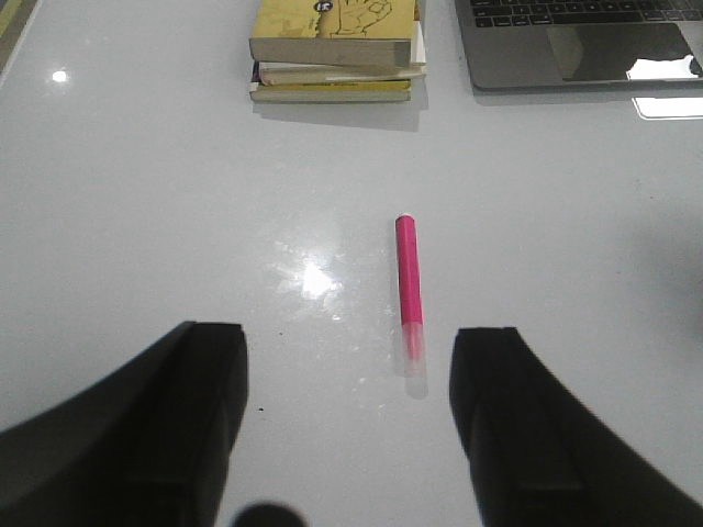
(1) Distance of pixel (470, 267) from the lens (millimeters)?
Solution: 418 mm.
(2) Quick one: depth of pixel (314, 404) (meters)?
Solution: 0.361 m.
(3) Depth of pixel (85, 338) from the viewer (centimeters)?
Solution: 39.1 cm.
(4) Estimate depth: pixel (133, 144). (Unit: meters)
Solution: 0.497 m.
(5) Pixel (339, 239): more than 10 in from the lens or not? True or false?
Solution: True.
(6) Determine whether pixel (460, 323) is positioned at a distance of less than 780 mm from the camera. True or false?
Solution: True.
